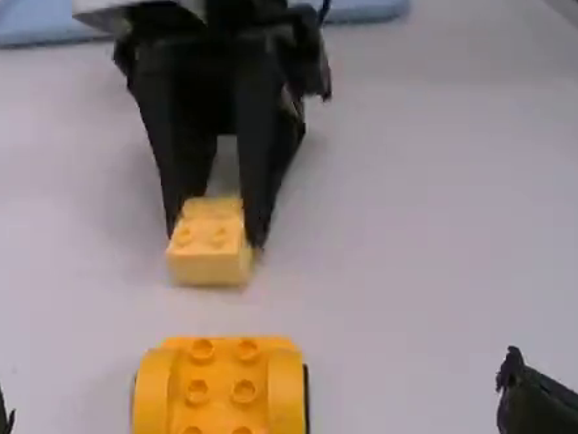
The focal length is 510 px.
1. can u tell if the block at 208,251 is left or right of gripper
left
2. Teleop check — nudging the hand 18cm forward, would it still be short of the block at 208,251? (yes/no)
no
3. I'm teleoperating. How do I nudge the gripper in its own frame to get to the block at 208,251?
left 1.9cm, down 4.0cm, forward 12.0cm
